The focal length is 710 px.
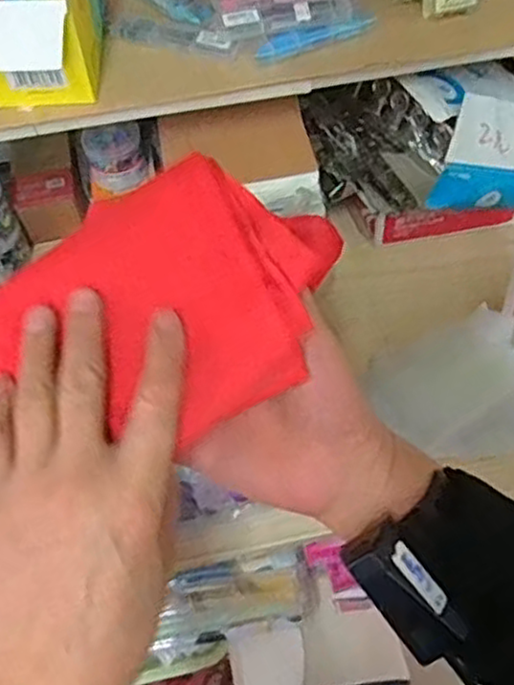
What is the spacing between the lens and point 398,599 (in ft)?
1.206

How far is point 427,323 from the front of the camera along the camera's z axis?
29.47 inches

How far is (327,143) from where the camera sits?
2.444ft

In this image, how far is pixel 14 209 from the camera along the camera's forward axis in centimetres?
74.9

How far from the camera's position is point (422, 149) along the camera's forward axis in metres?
0.717

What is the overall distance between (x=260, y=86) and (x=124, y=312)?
31.8 centimetres

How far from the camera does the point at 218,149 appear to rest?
667 mm

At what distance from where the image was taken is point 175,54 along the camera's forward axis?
611 mm

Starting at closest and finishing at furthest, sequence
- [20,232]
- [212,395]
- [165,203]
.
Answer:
1. [212,395]
2. [165,203]
3. [20,232]

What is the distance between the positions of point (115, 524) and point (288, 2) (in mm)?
474

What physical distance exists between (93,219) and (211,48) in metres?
0.271

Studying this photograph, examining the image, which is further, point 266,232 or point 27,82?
point 27,82

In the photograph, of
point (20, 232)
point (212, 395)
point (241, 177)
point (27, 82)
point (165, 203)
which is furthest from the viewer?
point (20, 232)

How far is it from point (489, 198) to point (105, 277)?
453 millimetres

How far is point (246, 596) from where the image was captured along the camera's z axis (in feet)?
2.448

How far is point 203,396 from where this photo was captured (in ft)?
1.164

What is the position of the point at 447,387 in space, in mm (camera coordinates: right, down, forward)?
(158, 37, 601)

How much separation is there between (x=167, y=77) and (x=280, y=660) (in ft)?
2.148

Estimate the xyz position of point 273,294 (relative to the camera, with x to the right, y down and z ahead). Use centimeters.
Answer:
(0.8, -2.5, 36.2)

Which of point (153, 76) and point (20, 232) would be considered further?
point (20, 232)

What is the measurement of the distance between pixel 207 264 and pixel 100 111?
0.928 ft

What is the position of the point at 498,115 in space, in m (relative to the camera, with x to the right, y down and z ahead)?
(0.232, -0.219, 0.676)

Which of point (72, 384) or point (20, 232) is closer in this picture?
point (72, 384)
